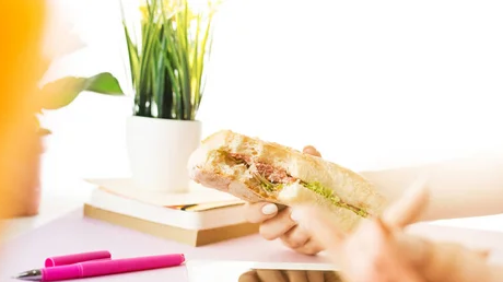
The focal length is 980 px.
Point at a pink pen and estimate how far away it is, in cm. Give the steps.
Pixel: (101, 267)
Edge pixels: (18, 278), (184, 258)
Size in the image = sqrt((184 - 18)^2 + (278 - 258)^2) = 167 px
Real size: about 13.6 cm
Distance from the camera = focal length * real size / size in the image = 980 * 13.6 / 167 = 79.8 cm
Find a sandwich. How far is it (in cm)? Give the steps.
Pixel: (282, 178)
Edge pixels: (192, 154), (385, 204)
Size in the image = sqrt((385 - 192)^2 + (204 - 154)^2) = 199 px
Real size: about 17.7 cm
Distance from the camera = focal length * real size / size in the image = 980 * 17.7 / 199 = 87.2 cm
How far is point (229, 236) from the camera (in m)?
1.011
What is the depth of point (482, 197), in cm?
117.1
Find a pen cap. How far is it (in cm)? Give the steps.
Pixel: (77, 258)
Edge pixels: (45, 262), (109, 254)
Size in the image = sqrt((109 - 45)^2 + (262 - 254)^2) = 64 px
Real size: about 5.4 cm
Distance from the camera = focal length * real size / size in the image = 980 * 5.4 / 64 = 82.7 cm
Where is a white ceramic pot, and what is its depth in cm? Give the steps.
Pixel: (161, 152)
Edge pixels: (159, 191), (163, 119)
Size in the image = sqrt((163 - 159)^2 + (191 - 119)^2) = 72 px
Real size: about 8.0 cm
Distance from the camera = focal length * real size / size in the image = 980 * 8.0 / 72 = 108.9 cm
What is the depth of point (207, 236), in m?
0.972
